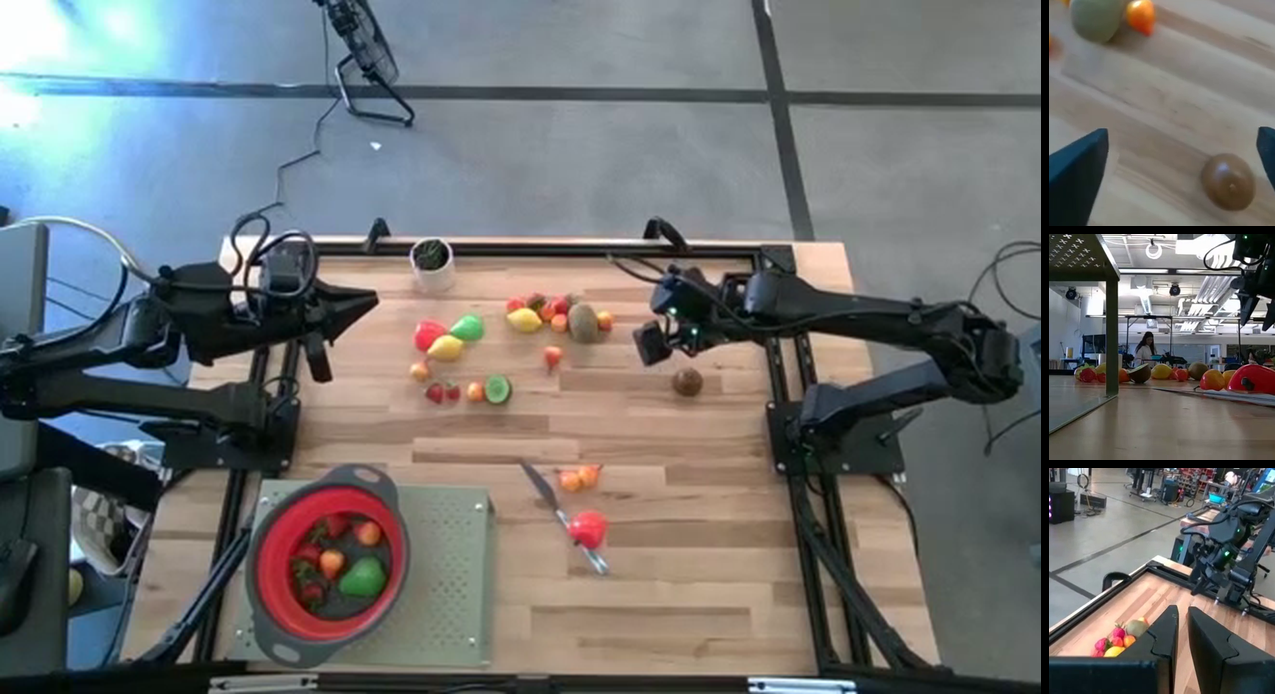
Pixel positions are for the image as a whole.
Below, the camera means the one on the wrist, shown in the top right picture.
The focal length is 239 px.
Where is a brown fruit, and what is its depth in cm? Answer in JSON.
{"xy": [1228, 180], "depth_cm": 20.3}
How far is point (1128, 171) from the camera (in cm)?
23.8
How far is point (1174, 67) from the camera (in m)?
0.243
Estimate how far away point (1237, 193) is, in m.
0.198
